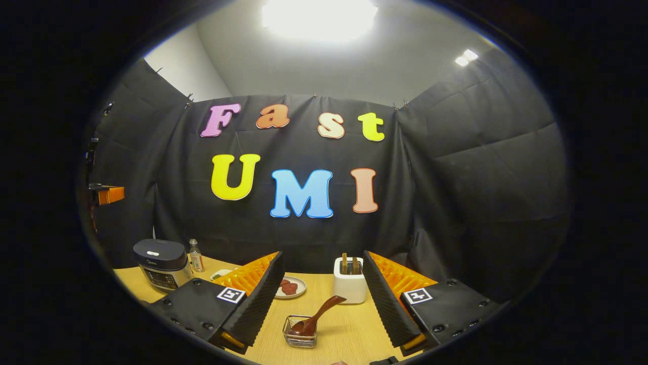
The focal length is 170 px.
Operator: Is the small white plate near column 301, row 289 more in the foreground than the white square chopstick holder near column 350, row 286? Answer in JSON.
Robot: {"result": false}
